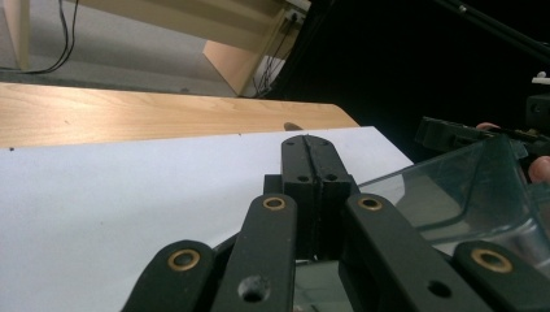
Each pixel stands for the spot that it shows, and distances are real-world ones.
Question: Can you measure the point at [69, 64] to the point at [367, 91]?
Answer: 141.2 centimetres

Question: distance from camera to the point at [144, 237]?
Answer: 18.6 centimetres

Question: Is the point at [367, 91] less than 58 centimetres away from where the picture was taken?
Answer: no

